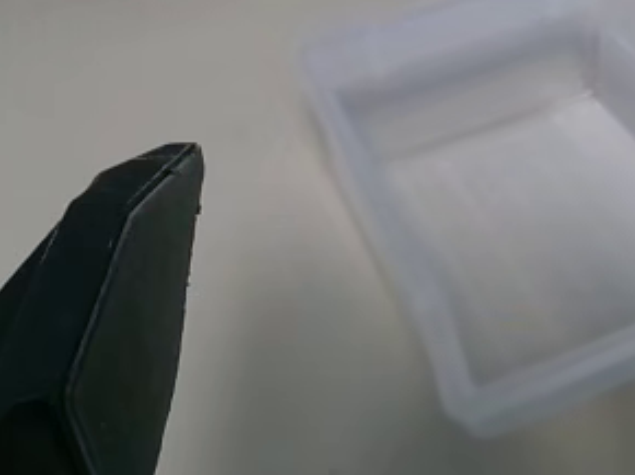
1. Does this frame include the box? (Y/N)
Y
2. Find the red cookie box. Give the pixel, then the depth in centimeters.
Not in the image
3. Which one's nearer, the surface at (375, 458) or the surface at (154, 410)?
The surface at (154, 410)
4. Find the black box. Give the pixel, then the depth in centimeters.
Not in frame
